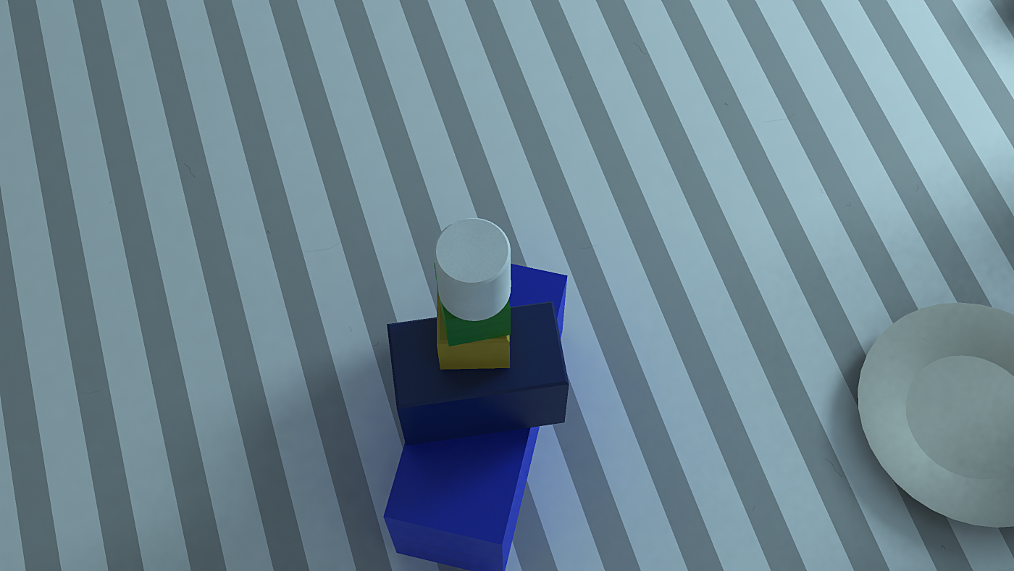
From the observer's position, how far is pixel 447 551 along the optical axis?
2.148ft

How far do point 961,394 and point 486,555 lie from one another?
311 millimetres

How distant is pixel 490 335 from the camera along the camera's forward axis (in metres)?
0.558

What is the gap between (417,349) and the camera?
0.597 metres

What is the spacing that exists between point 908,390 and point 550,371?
0.263 m

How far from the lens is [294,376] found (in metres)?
0.739

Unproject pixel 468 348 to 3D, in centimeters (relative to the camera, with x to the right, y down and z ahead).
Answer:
(-1.8, 3.0, 56.8)

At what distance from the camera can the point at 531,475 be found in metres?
0.710

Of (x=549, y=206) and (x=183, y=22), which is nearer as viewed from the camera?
(x=549, y=206)

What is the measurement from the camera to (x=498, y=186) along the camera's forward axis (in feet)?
2.620

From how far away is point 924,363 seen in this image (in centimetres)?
73.5

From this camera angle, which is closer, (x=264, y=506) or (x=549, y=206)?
(x=264, y=506)

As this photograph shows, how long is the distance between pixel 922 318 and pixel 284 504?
405 millimetres

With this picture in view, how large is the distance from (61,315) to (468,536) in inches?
12.57

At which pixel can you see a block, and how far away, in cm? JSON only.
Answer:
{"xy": [479, 391], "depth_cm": 58.7}

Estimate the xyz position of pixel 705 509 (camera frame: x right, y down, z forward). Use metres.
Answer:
(0.117, 0.132, 0.700)

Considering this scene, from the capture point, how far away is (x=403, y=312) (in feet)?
2.486

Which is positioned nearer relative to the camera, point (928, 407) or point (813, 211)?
point (928, 407)
